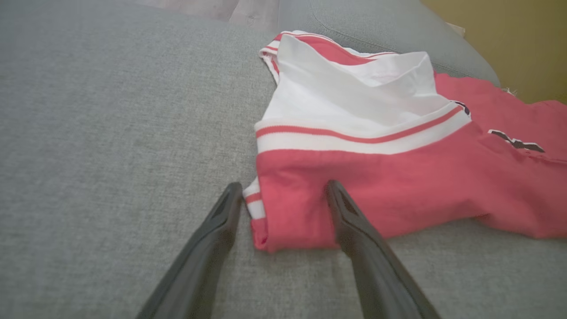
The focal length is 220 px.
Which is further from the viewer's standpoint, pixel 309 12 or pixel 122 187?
pixel 309 12

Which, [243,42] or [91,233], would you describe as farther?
[243,42]

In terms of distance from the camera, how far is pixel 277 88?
0.482 feet

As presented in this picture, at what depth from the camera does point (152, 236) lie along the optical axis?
3.31 inches

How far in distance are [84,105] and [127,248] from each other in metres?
0.089

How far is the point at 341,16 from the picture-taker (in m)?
0.446

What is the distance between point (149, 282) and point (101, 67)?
0.143m

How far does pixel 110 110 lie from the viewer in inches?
4.54

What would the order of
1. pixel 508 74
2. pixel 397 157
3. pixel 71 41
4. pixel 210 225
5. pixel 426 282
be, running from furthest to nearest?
pixel 508 74 → pixel 71 41 → pixel 397 157 → pixel 426 282 → pixel 210 225

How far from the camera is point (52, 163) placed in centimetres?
9.1

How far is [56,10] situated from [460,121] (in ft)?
1.135

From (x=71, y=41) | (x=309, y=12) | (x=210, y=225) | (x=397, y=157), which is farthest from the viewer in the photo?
(x=309, y=12)

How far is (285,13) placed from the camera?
2.131ft

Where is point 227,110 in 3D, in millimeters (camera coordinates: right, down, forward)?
(-34, -37, 135)

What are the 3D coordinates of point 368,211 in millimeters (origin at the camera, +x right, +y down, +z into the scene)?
(41, 21, 104)

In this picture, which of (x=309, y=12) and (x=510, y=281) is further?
(x=309, y=12)

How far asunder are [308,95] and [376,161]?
0.064 metres

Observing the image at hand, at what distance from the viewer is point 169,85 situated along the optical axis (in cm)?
13.8

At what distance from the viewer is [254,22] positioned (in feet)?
3.855

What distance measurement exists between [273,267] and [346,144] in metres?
0.071

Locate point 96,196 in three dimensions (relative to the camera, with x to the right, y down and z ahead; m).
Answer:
(-0.078, 0.011, 0.088)

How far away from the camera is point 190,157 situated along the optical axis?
10.8 cm
